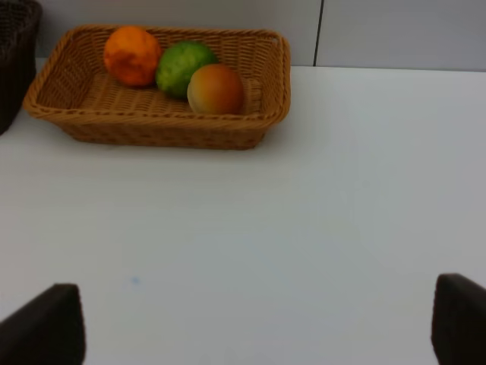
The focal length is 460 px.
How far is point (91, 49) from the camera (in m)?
0.63
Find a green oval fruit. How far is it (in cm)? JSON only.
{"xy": [183, 68], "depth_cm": 56.4}
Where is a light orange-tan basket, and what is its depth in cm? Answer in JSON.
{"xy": [153, 129], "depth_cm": 51.9}
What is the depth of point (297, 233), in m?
0.47
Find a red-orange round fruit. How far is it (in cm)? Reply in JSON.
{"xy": [216, 89], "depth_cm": 52.8}
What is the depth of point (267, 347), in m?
0.39
